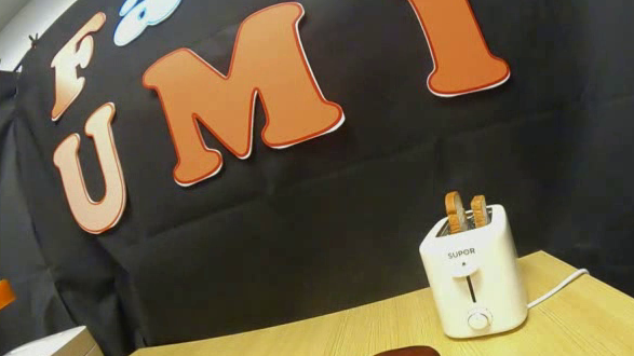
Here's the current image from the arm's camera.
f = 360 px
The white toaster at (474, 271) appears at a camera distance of 36 centimeters.
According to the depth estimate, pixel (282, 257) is 63 centimeters from the camera.
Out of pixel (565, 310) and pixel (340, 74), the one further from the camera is pixel (340, 74).
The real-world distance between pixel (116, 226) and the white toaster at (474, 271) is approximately 73 centimeters.
